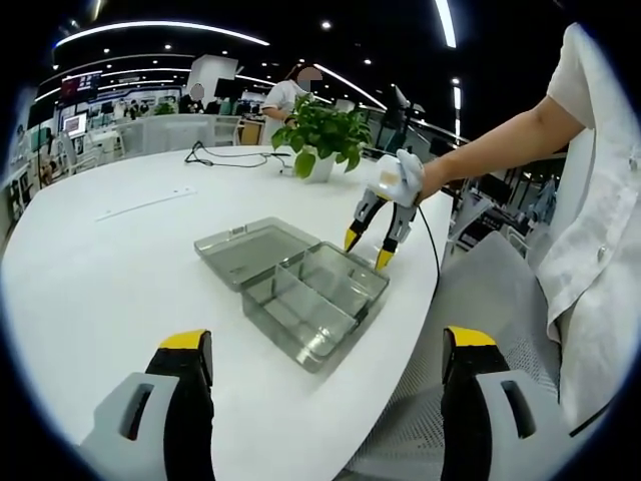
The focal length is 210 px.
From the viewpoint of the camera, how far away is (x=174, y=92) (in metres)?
3.063

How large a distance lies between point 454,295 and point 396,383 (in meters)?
0.200

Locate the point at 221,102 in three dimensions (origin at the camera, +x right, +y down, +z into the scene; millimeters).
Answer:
(-1806, -2387, 2786)

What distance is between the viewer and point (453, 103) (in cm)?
338.9

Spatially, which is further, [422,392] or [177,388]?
[422,392]

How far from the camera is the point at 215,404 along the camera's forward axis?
0.411 ft

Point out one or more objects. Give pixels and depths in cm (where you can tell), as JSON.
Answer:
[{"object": "box", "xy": [301, 290]}, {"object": "potted plant", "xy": [321, 134], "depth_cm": 62.7}]

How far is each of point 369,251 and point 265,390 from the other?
0.327m

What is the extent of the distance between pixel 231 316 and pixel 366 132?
678 millimetres

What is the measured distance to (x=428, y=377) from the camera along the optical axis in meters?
0.186

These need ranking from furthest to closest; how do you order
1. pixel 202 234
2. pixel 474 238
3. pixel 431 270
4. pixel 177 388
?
pixel 474 238, pixel 431 270, pixel 202 234, pixel 177 388

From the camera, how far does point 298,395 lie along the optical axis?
15.9cm

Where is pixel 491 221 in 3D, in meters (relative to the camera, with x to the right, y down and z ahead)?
(2.189, -0.233, 2.148)

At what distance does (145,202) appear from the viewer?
35.4cm

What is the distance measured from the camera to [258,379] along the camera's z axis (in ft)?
0.534

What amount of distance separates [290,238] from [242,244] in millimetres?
81

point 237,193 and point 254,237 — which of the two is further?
point 237,193

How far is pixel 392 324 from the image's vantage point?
0.876ft
